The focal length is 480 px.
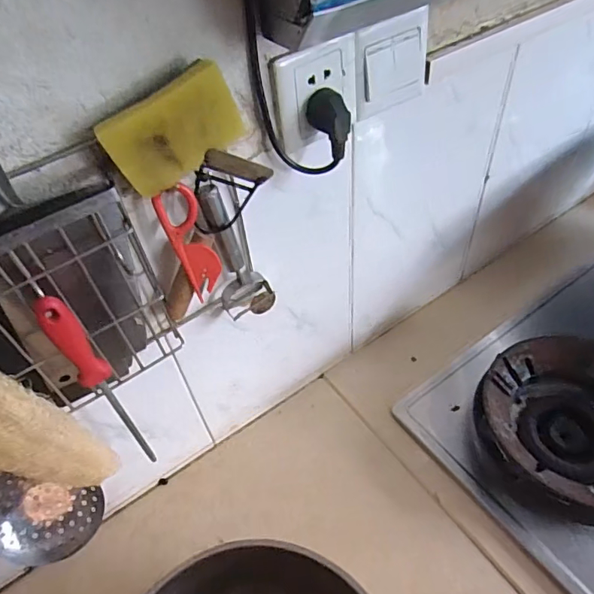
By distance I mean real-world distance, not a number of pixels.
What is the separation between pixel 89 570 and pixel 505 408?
0.553m

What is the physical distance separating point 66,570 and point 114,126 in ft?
1.769

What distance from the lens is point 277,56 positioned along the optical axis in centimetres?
38.5

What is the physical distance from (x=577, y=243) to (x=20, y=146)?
85.4cm

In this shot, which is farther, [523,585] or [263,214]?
[523,585]

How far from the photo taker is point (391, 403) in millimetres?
699

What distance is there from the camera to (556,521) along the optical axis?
0.571m

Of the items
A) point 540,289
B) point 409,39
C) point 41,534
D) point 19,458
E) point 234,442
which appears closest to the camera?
point 19,458

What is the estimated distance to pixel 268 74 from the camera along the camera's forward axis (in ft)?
1.275

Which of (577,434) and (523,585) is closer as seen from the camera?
(523,585)

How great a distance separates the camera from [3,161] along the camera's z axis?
317 mm

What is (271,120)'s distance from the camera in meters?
0.415

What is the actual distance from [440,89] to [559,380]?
42.2 cm

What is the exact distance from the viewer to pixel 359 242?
23.71 inches

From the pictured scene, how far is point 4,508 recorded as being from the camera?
18.93 inches

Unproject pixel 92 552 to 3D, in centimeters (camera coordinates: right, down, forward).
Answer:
(-25.2, 31.4, 59.5)

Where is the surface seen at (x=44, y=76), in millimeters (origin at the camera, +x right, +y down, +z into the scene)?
(-157, -138, 302)

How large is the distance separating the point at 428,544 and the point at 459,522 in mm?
50

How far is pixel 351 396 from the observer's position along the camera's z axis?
0.712 meters

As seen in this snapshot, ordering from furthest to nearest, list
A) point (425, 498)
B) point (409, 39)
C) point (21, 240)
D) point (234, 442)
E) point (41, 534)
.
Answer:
point (234, 442) → point (425, 498) → point (41, 534) → point (409, 39) → point (21, 240)

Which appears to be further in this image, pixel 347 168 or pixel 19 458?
pixel 347 168

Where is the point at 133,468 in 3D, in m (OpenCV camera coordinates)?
(-0.210, 0.220, 0.622)

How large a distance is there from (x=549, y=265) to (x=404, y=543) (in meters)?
0.537
